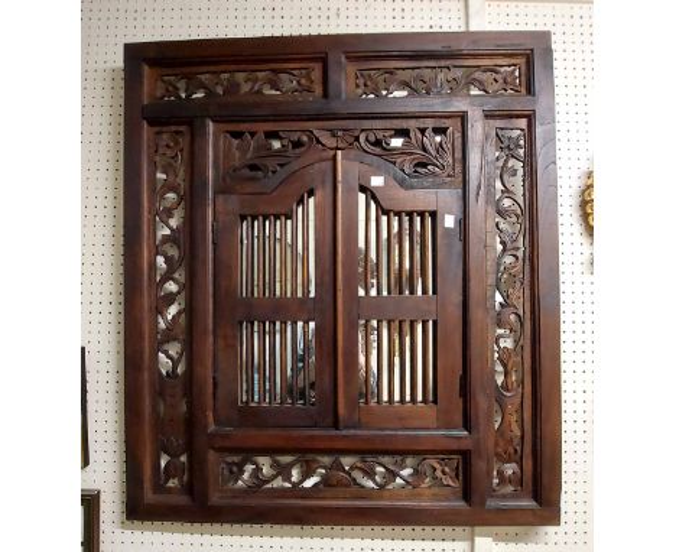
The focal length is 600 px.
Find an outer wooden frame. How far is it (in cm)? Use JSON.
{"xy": [475, 275], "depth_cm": 141.1}
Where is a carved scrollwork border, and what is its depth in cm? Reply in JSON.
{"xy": [510, 308], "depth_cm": 142.8}
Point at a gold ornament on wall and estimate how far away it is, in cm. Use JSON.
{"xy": [588, 201], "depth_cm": 146.6}
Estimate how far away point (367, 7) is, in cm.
149.3
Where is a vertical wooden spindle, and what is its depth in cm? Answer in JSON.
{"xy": [379, 292], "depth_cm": 142.9}
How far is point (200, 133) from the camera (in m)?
1.453
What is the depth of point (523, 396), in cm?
143.3
